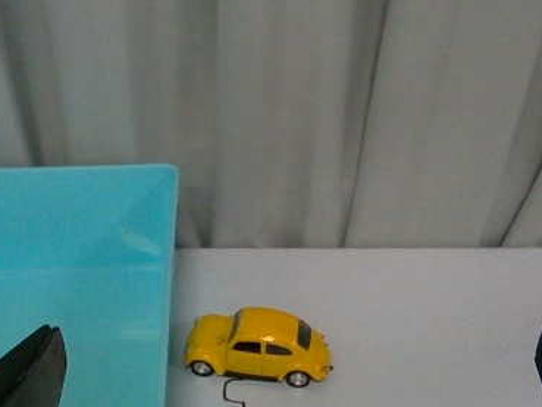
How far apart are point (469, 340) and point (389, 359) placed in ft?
0.239

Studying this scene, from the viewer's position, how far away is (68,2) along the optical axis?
417 mm

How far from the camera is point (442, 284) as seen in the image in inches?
21.07

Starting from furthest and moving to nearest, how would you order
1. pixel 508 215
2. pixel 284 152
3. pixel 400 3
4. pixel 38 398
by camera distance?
pixel 508 215 → pixel 284 152 → pixel 400 3 → pixel 38 398

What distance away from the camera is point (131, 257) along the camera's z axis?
0.517 meters

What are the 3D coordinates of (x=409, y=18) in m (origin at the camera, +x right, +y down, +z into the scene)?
(0.100, -0.135, 0.433)

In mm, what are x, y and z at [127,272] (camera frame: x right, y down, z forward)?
(-129, 62, 518)

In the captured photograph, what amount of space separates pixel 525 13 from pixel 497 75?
4.9 centimetres

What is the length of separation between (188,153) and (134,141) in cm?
4.8

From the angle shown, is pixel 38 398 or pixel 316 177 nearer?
pixel 38 398

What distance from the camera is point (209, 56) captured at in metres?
0.459

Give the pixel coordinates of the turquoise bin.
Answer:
(21,231)

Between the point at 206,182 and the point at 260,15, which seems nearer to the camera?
the point at 260,15

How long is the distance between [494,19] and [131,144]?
297 mm

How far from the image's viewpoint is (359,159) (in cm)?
51.4

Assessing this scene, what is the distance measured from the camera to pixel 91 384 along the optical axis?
0.412 metres

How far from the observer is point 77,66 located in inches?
17.53

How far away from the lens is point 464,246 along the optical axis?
1.905 feet
